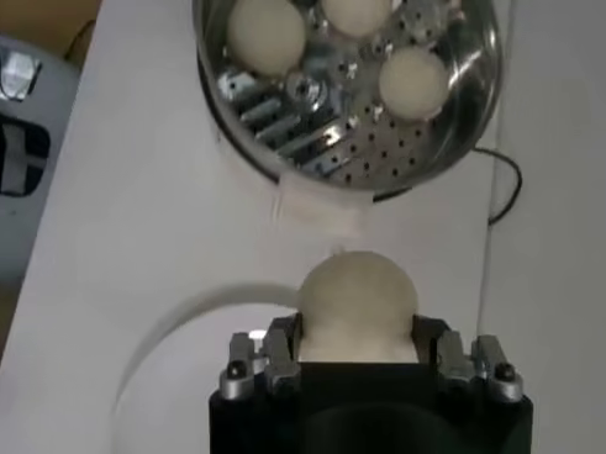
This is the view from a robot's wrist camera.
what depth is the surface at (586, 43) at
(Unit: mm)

579 millimetres

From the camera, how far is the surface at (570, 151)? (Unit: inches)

22.1 inches

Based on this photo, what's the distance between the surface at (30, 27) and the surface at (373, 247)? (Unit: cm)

127.7 centimetres

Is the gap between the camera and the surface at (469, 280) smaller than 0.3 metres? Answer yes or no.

No

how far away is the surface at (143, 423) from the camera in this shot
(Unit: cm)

47.9 centimetres

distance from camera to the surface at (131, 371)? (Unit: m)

0.499 metres

